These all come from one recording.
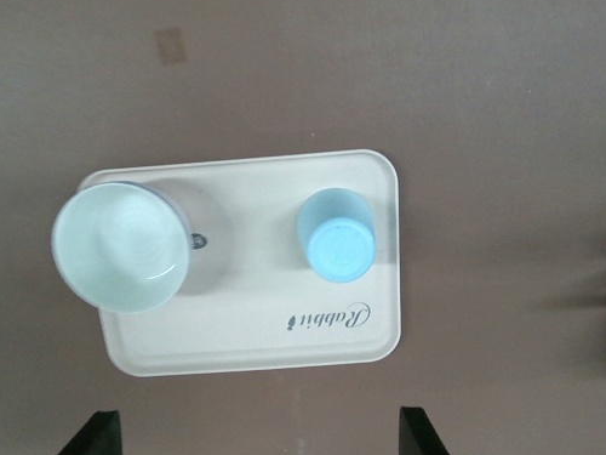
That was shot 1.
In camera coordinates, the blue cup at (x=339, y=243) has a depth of 38 centimetres.
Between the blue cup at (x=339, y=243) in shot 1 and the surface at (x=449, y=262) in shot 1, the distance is 15 centimetres.
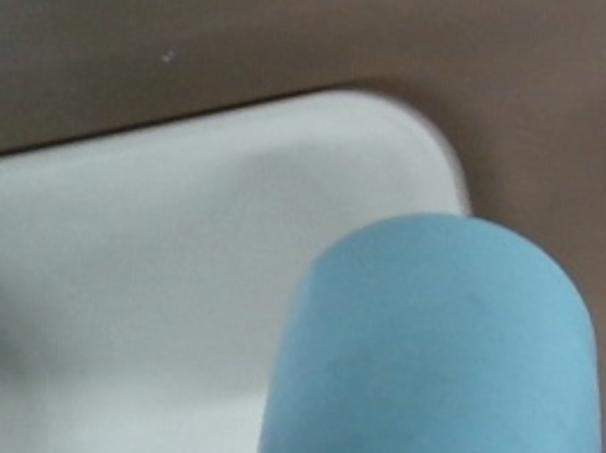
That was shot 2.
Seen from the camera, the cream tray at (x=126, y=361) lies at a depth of 32 centimetres.
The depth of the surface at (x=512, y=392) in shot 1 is 52 centimetres.
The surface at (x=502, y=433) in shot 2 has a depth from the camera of 14 centimetres.
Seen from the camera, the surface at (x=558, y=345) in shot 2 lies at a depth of 17 centimetres.
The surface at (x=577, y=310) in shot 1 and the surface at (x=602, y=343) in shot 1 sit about 5 centimetres from each other.
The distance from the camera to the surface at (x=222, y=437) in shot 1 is 53 centimetres.
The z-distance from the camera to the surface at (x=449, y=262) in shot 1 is 48 centimetres.
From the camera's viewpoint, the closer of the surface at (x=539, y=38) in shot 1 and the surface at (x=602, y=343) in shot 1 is the surface at (x=539, y=38) in shot 1.
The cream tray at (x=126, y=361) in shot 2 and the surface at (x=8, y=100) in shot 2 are 9 centimetres apart.
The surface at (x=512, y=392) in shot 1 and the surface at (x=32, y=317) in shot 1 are 52 centimetres apart.
